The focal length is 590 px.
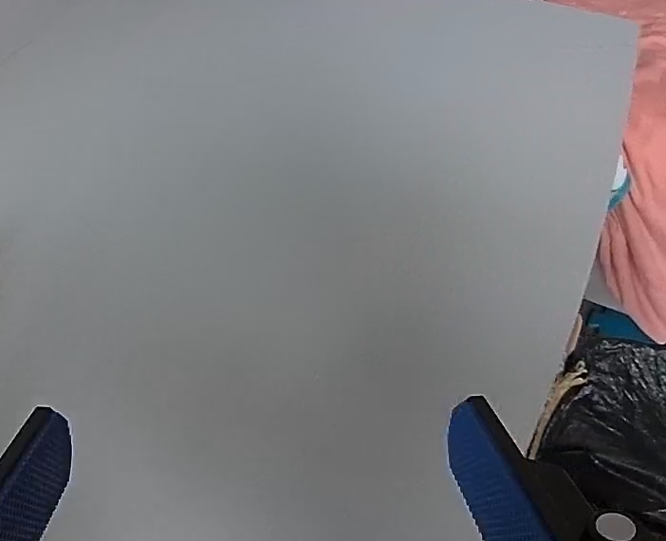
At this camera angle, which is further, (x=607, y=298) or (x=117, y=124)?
(x=607, y=298)

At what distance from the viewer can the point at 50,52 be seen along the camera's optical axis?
437 millimetres

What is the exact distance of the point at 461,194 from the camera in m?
0.256

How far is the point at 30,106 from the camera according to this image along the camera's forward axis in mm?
377

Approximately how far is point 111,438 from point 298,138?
0.575ft

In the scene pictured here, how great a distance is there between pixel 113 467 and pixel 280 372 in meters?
0.072

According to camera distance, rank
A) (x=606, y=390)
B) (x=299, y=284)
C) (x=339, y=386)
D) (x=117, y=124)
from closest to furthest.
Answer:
1. (x=339, y=386)
2. (x=299, y=284)
3. (x=606, y=390)
4. (x=117, y=124)

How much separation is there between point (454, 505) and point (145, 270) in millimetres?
166

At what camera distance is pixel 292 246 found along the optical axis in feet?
0.821

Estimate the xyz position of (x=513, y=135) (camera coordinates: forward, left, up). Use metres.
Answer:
(0.276, -0.091, 0.066)

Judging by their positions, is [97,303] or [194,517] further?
[97,303]

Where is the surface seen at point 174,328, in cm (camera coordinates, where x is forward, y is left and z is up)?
(23.1, 6.4, -2.4)

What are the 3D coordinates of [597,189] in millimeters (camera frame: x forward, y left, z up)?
(247, -122, 36)

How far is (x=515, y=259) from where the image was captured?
23.0 centimetres

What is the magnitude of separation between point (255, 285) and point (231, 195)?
59 millimetres

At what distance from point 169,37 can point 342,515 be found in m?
0.367

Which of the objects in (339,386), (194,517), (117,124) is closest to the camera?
(194,517)

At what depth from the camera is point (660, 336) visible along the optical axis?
2.805 feet

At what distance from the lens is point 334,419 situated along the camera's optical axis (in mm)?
197

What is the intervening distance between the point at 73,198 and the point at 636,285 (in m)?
0.814

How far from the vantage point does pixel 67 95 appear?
0.376 m

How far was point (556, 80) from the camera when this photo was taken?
11.84 inches

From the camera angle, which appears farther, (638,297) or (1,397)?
(638,297)
